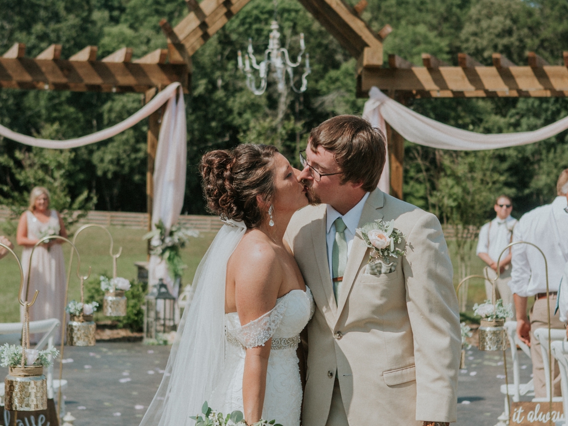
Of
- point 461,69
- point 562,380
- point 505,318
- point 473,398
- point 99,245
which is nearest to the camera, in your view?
point 562,380

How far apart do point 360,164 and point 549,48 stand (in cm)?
3886

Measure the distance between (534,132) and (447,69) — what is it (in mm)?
1483

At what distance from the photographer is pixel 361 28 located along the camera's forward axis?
12588 millimetres

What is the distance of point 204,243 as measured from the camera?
31.6m

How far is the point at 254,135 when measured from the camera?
2379 cm

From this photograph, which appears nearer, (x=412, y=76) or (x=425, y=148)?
(x=412, y=76)

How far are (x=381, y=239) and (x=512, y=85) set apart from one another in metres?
9.92

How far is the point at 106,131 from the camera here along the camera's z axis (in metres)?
12.5

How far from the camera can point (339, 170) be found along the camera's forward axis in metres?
3.03

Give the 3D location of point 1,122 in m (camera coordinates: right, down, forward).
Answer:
(-11.78, -3.79, 37.94)

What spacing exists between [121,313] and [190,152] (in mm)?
31341

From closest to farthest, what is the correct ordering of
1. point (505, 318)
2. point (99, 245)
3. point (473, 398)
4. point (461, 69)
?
point (505, 318), point (473, 398), point (461, 69), point (99, 245)

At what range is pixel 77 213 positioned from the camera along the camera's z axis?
1464cm

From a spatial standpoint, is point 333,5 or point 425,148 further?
point 425,148

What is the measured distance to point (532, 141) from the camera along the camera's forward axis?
40.2ft

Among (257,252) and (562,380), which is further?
(562,380)

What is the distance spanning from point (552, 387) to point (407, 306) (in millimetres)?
2858

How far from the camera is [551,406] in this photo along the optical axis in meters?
5.42

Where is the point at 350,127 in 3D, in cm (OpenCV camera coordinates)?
(22, -28, 300)

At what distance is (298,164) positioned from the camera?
27.6 meters

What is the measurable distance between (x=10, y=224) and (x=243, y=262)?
15.2m

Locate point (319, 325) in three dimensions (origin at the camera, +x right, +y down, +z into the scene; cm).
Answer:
(12, 39, 310)
